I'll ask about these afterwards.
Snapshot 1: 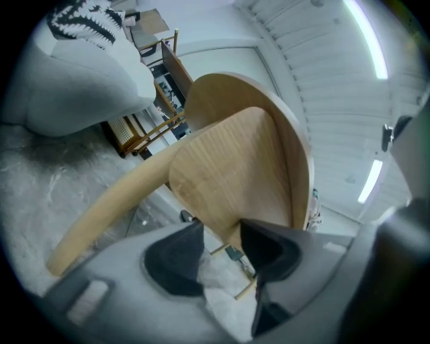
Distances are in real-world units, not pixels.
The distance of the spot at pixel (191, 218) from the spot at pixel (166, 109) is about 928 mm.
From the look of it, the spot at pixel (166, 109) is 611 mm from the camera.
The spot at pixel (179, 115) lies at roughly 585 mm from the camera.
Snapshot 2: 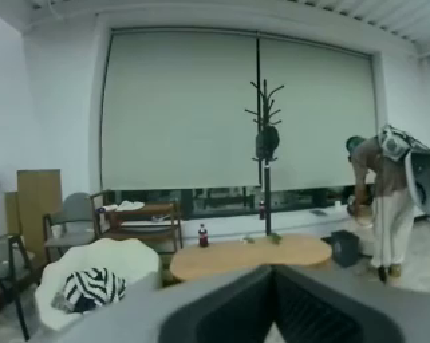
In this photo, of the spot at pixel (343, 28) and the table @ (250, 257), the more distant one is the spot at pixel (343, 28).
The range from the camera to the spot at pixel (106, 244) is 1457 mm.
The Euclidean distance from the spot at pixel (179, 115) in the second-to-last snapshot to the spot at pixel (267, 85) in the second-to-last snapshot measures 1823 mm.
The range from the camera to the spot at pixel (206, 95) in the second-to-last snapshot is 151 mm.
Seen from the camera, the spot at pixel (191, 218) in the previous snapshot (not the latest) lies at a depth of 884 mm.
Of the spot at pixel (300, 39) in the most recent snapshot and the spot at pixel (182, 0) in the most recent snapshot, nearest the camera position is the spot at pixel (182, 0) in the most recent snapshot.
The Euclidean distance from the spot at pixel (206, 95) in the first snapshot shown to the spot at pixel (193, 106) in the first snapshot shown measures 76 mm.
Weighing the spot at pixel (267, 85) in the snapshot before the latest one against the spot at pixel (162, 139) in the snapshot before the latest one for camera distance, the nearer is the spot at pixel (162, 139) in the snapshot before the latest one.
